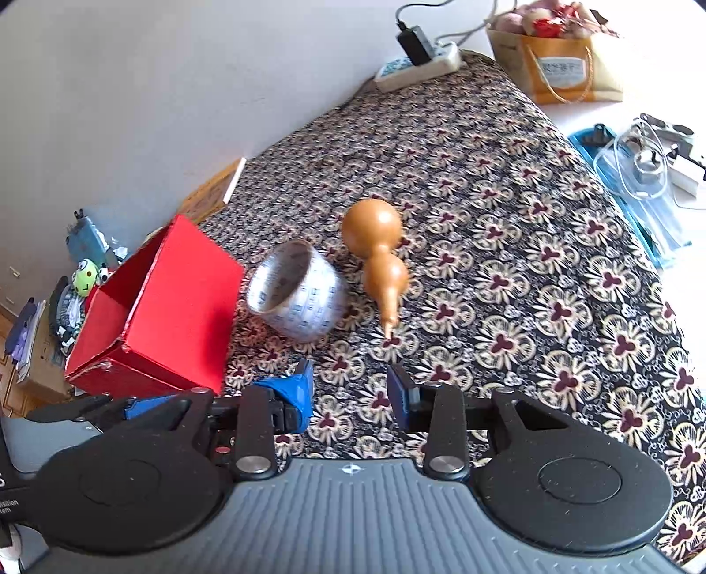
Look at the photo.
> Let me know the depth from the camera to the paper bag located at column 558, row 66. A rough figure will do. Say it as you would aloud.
thirty-seven centimetres
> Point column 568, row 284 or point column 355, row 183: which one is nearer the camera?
point column 568, row 284
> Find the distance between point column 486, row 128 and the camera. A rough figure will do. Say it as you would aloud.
thirty-four centimetres
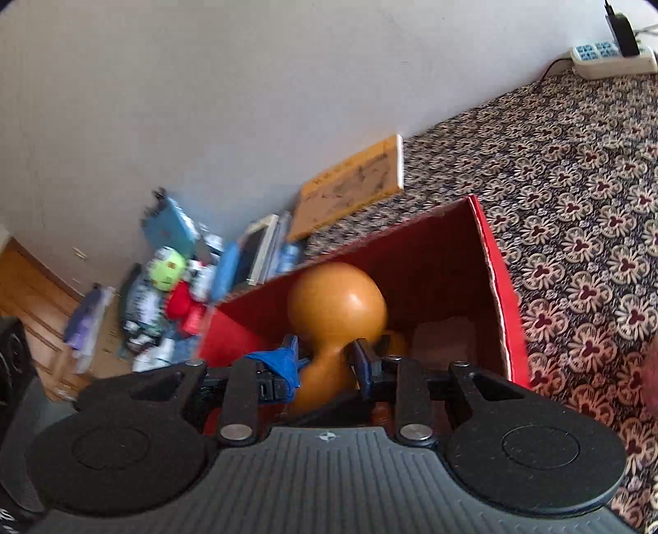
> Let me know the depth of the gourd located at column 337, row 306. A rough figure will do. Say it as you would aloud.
thirteen centimetres
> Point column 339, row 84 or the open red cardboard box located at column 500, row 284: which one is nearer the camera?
the open red cardboard box located at column 500, row 284
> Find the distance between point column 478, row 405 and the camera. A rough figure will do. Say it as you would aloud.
six centimetres
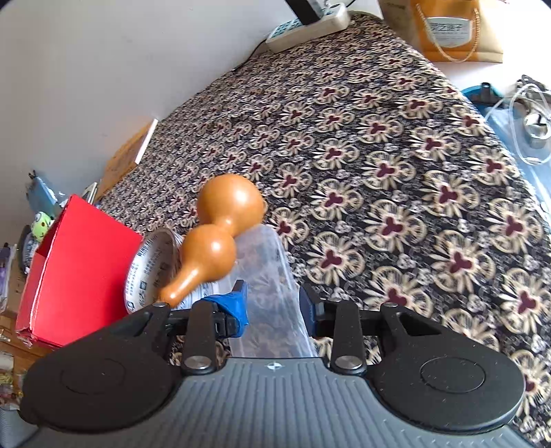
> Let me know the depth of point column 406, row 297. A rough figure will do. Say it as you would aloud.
fourteen centimetres
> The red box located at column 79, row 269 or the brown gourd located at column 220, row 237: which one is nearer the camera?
the brown gourd
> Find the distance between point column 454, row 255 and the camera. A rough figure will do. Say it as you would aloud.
thirteen centimetres
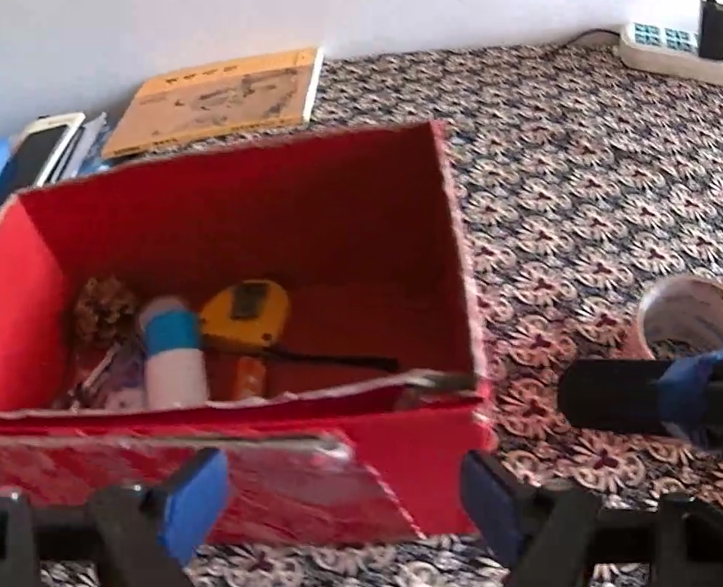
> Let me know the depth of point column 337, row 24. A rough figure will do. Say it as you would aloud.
sixty-five centimetres
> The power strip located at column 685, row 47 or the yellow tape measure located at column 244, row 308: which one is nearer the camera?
the yellow tape measure
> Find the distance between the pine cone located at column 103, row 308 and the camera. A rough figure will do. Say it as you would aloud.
thirty-seven centimetres
